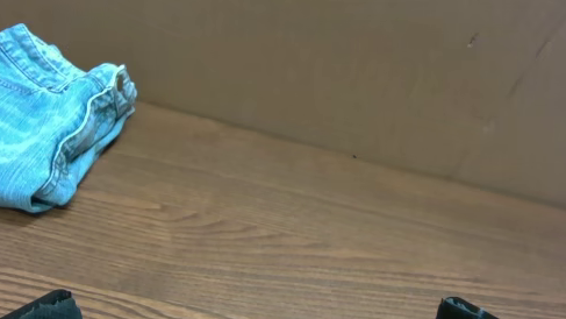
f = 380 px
Can you tell me which is farther away, point (x=558, y=298) or point (x=51, y=147)? Point (x=558, y=298)
distance from camera to point (x=382, y=238)? 18.0 inches
What distance is there between point (x=155, y=94) and point (x=394, y=39)? 14.5 inches
Tell me how far into the scene point (x=202, y=273) sits, measured from the camera. 12.8 inches
the depth at point (x=394, y=39)? 21.5 inches
Compute the norm of the vector from point (x=202, y=273) to point (x=382, y=238). 9.1 inches
what is distance of point (x=155, y=94) to the camera 23.5 inches
